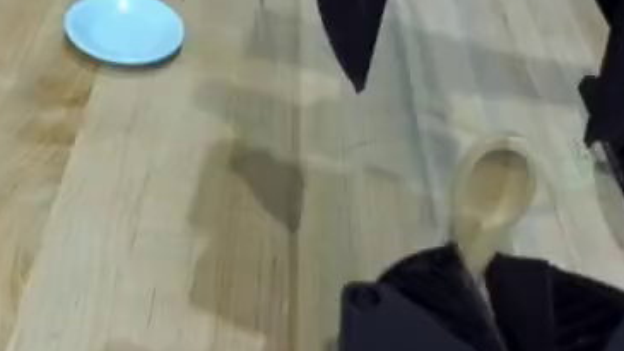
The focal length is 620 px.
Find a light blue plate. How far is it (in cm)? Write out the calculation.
Location: (123, 26)
Edges: (65, 28), (183, 28)
Apparent size = 183 - 65 = 118 px
True size ≈ 7.9 cm
Depth = focal length × true size / apparent size = 620 × 7.9 / 118 = 41.5 cm
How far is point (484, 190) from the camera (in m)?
0.204
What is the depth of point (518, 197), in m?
0.202
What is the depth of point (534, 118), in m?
0.494
